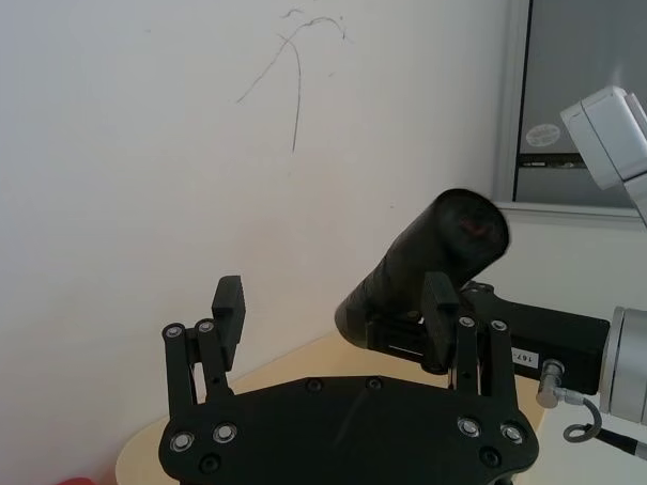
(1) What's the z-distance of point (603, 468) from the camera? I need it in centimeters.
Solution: 49
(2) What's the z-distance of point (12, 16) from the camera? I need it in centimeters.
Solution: 23
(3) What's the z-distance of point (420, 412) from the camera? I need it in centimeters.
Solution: 11
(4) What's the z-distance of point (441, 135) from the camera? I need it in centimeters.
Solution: 71
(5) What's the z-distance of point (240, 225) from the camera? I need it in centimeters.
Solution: 39
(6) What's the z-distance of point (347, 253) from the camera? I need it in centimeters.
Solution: 55
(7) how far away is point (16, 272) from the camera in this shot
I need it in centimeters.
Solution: 26
